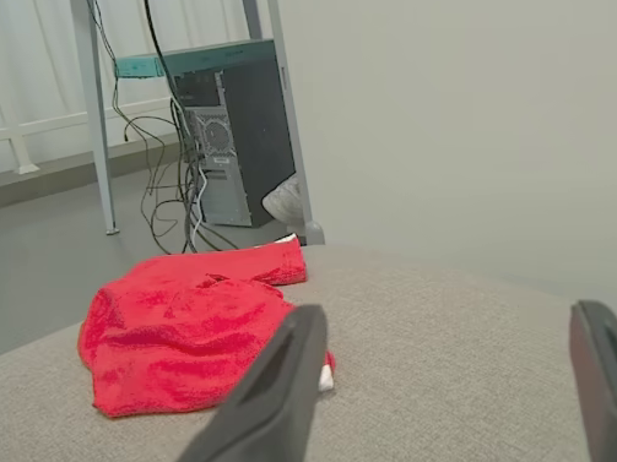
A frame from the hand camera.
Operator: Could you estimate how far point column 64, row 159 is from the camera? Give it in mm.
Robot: around 2475 millimeters
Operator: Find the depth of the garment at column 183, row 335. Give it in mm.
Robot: around 400 millimeters
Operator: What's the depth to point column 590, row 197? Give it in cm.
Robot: around 65.4 centimeters
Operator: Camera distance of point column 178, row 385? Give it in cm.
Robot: around 37.2 centimeters
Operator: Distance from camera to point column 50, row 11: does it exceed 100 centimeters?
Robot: yes
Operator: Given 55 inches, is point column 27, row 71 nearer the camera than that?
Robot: no
